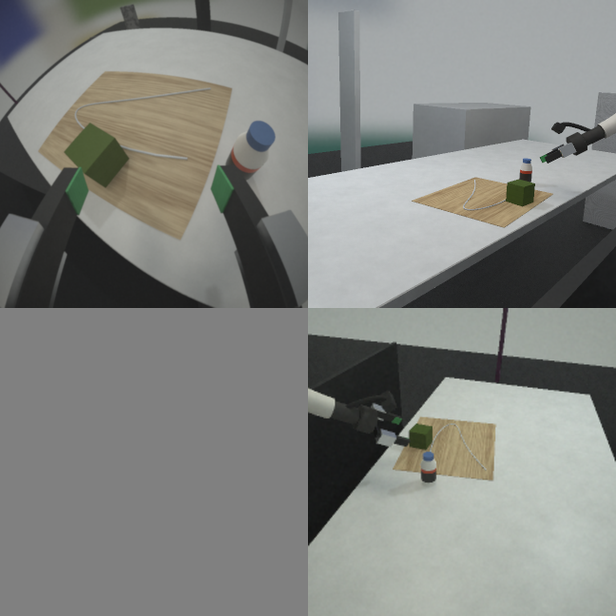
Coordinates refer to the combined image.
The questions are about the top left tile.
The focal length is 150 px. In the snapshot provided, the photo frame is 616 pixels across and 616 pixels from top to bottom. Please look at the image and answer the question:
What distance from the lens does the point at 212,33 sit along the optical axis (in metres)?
0.47

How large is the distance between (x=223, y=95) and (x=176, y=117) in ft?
0.39

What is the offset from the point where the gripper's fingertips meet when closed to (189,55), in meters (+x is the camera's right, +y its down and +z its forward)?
(0.112, -0.311, 0.287)

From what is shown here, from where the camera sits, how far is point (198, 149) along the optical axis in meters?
0.24

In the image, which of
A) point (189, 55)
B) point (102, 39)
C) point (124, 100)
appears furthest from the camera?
point (102, 39)

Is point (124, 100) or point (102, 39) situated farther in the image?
point (102, 39)

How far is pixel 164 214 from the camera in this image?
0.20 m

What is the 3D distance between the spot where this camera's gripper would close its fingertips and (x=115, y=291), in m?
0.61

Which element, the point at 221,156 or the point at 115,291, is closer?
the point at 221,156

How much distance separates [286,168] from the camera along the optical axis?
7.48 inches

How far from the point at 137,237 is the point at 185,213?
0.07 m

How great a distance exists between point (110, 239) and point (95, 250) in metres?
0.69

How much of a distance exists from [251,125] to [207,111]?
14.9 centimetres

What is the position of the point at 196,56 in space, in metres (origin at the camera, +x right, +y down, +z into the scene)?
(0.128, -0.286, 0.380)

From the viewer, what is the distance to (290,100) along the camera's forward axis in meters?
0.25

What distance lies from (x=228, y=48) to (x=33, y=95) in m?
0.81

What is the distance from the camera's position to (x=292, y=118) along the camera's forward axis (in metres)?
0.23

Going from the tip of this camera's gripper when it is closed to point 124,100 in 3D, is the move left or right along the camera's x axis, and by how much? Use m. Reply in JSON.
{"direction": "left", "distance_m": 0.061}

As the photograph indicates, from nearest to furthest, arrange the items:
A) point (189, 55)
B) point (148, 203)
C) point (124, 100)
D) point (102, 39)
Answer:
point (148, 203)
point (124, 100)
point (189, 55)
point (102, 39)

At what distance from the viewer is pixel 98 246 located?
2.474 ft

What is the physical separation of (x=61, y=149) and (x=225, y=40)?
64.8cm

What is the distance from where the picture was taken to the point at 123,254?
0.594ft

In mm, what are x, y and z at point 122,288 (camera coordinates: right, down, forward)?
(-123, 563, 459)

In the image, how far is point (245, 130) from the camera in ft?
0.78

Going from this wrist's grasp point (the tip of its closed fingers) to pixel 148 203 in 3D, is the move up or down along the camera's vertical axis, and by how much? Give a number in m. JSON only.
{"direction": "down", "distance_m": 0.053}

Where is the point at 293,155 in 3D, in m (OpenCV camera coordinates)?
(0.251, 0.003, 0.195)

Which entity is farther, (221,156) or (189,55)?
(189,55)
